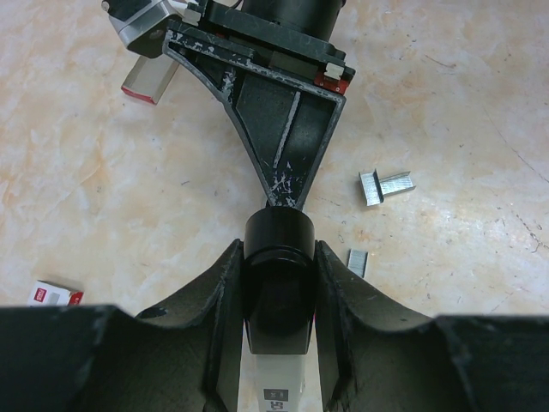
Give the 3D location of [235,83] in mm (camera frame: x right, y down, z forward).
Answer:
(-23, -65, 178)

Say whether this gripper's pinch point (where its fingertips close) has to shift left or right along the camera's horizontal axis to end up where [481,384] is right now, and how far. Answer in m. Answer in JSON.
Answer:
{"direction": "right", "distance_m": 0.017}

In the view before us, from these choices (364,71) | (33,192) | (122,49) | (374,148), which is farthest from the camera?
(122,49)

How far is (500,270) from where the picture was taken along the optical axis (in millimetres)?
228

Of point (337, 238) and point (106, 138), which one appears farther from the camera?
point (106, 138)

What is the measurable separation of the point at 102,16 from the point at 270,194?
0.319m

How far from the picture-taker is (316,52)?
17.2 cm

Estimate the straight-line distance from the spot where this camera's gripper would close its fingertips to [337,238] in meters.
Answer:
0.112

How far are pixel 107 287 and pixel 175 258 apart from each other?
0.062 meters

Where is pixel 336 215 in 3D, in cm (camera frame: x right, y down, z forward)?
(4.4, 0.7, 25.8)

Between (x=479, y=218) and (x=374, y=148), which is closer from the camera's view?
(x=479, y=218)

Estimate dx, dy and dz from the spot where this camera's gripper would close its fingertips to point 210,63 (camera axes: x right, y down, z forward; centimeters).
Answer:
(-3.8, -9.6, 3.0)

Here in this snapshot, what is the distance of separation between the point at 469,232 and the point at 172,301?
8.86 inches

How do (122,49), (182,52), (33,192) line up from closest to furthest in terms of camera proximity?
1. (182,52)
2. (33,192)
3. (122,49)

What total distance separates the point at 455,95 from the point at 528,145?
0.065 m

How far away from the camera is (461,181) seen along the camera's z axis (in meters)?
0.249

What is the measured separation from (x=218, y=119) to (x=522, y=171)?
0.246 meters

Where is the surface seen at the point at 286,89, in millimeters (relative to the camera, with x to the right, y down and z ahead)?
(4, -62, 178)

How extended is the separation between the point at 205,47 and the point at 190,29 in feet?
0.037

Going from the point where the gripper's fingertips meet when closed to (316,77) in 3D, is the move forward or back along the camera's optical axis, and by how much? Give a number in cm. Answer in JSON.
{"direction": "forward", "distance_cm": 3.5}

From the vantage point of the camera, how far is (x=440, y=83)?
27.4 centimetres

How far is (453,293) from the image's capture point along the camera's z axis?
0.752 ft

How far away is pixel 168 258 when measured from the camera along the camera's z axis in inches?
10.67

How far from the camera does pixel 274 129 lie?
18.6 centimetres

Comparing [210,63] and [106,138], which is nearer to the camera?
[210,63]

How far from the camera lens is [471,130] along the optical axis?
25.9cm

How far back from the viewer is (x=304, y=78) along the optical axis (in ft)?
0.606
